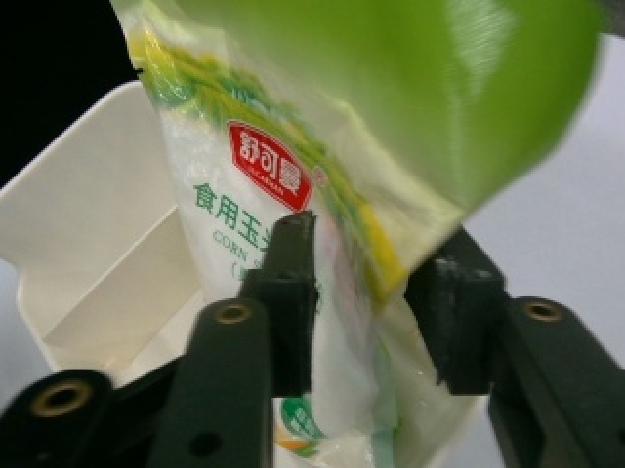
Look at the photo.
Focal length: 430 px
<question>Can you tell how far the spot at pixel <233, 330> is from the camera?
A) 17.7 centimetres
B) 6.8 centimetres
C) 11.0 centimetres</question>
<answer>B</answer>
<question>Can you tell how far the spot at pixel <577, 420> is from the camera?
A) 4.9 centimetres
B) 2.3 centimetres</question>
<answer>A</answer>
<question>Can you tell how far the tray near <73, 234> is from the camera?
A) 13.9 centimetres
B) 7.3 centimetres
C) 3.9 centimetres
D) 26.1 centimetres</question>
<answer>D</answer>
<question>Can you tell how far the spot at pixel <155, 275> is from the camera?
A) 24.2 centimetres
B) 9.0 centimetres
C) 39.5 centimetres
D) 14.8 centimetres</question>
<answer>A</answer>
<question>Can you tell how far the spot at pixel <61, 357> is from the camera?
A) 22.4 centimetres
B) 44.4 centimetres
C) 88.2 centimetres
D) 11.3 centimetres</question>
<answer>A</answer>
